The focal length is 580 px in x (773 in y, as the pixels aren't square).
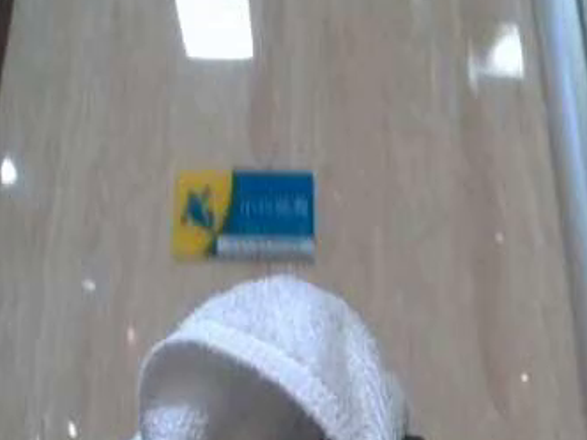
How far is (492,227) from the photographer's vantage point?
1.673ft

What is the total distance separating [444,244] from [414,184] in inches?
2.01

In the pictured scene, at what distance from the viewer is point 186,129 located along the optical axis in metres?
0.546

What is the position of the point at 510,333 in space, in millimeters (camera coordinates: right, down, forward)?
(188, 74, 478)

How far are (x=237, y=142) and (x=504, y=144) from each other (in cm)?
25.3

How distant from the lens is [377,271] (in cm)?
49.9

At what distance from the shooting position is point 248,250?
0.506 metres

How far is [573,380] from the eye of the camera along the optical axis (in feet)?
1.517

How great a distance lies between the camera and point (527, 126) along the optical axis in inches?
21.31

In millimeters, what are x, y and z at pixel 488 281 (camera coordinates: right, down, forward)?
(174, 41, 494)

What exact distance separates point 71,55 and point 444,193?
1.216ft

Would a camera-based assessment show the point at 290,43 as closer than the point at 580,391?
No

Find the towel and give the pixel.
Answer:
(257, 396)

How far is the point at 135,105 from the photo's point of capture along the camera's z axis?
0.555 metres

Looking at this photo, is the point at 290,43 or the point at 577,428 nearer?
the point at 577,428

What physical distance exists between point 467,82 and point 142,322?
348 mm

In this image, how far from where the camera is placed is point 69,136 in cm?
54.9
